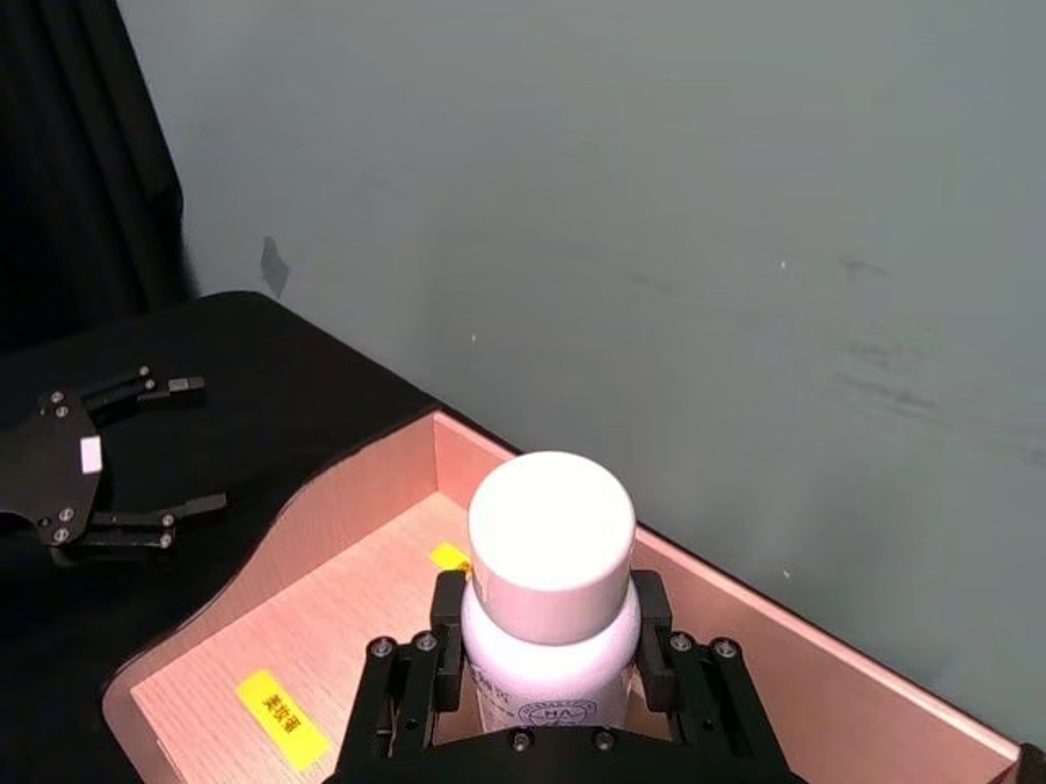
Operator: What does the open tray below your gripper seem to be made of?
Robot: The tray seems to be made of wood or a wood-like board.
Operator: Does the cap at (549, 526) measure less than 70 mm from side to side?
Robot: Yes
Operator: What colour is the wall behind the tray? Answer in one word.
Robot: Grey
Operator: The cap at (549, 526) is how far from the camera?
Robot: Maybe 126 mm.
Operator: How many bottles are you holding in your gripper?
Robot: Just one
